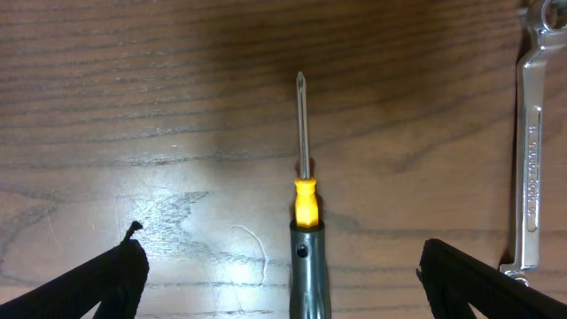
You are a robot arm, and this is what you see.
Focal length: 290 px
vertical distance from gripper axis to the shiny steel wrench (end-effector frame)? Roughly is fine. up 8 centimetres
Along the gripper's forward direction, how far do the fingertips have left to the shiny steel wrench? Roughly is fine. roughly 7 centimetres
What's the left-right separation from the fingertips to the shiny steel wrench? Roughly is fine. right 12 centimetres
